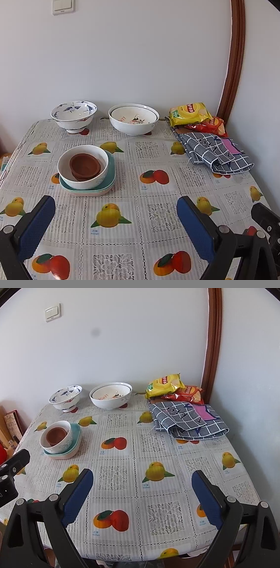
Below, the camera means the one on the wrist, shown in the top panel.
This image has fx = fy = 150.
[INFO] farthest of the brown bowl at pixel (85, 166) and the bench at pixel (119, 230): The brown bowl
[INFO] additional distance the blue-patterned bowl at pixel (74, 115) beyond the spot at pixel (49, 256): 16.1 in
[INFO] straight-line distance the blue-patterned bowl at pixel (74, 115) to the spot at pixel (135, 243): 21.4 in
